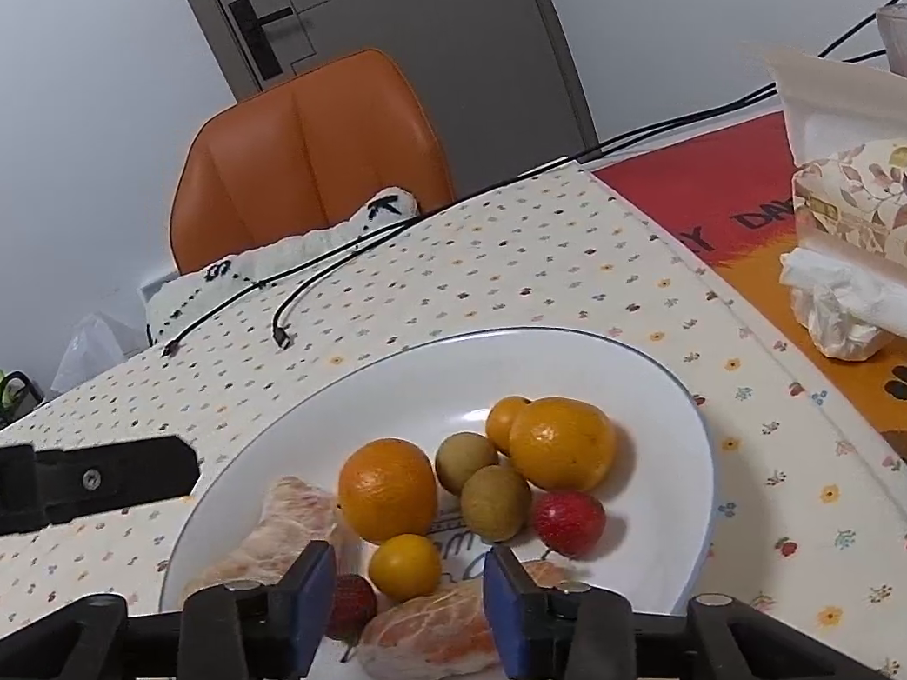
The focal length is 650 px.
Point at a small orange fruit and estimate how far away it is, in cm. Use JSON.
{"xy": [385, 481], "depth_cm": 23.5}
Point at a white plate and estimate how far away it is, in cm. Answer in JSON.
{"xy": [433, 390], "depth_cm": 29.4}
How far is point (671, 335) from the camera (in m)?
0.295
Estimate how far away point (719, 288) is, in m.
0.307
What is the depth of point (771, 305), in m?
0.287
